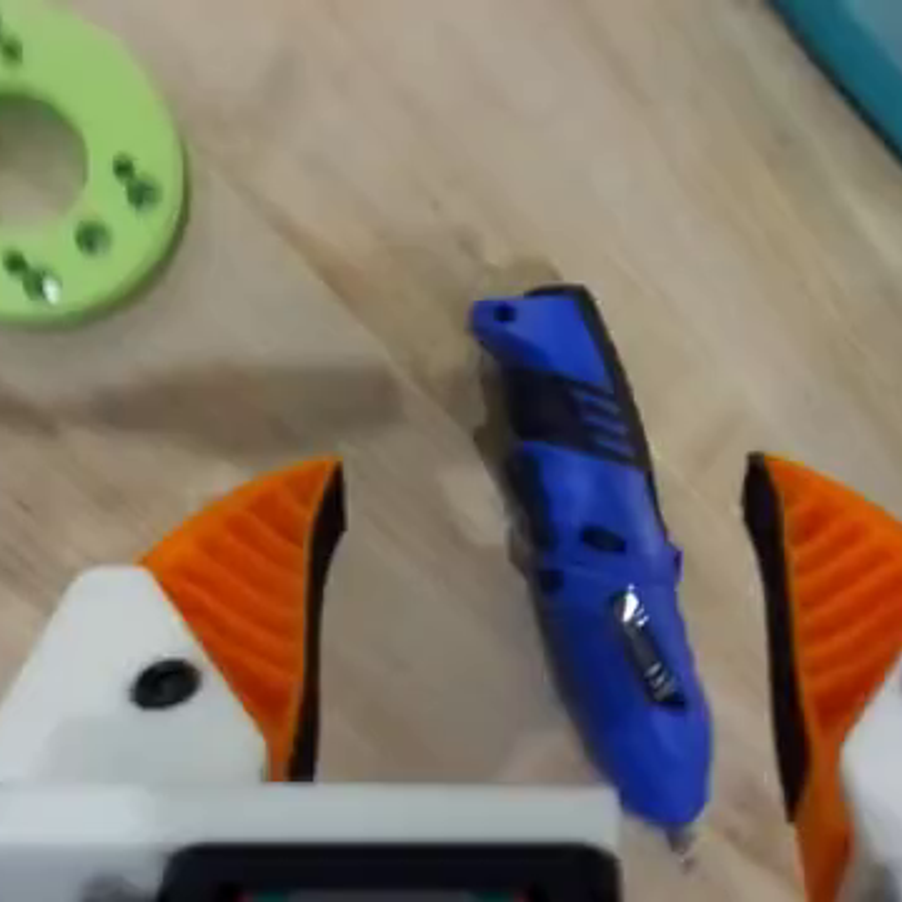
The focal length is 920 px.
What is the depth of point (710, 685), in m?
0.380
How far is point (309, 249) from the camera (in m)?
0.308
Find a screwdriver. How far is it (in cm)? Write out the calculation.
Pixel: (595, 590)
Edges: (540, 289), (668, 838)
Size in pixels = sqrt((668 - 540)^2 + (838 - 289)^2) = 564 px
True size: about 20.6 cm
Distance = focal length * true size / size in pixels = 920 * 20.6 / 564 = 33.6 cm
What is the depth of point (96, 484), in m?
0.291
